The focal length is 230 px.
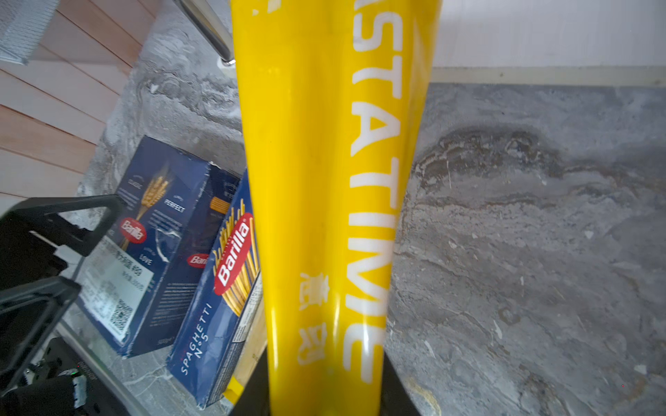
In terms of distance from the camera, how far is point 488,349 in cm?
18.6

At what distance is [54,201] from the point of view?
8.28 inches

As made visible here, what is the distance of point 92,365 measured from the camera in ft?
1.078

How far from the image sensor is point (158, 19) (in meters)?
0.493

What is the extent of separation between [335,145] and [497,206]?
211 millimetres

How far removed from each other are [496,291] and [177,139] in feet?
1.481

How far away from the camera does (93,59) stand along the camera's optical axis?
0.481 m

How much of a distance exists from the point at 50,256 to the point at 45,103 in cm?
40.8

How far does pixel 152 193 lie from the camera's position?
10.34 inches

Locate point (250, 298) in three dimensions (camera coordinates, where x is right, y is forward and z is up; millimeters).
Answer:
(-67, 235, -90)

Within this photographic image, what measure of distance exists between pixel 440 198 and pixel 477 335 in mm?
112

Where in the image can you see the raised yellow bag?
(324, 216)

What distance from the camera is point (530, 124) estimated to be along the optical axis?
0.695 feet

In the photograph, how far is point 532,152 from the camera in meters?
0.206

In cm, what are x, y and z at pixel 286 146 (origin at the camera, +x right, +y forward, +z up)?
(-0.8, 6.4, 1.5)

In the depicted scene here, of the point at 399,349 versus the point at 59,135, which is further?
the point at 59,135

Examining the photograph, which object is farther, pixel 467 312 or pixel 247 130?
pixel 467 312

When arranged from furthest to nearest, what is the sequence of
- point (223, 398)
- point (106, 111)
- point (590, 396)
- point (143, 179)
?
point (106, 111) > point (143, 179) > point (223, 398) > point (590, 396)

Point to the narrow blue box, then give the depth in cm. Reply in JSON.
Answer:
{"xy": [219, 287], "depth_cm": 23.6}
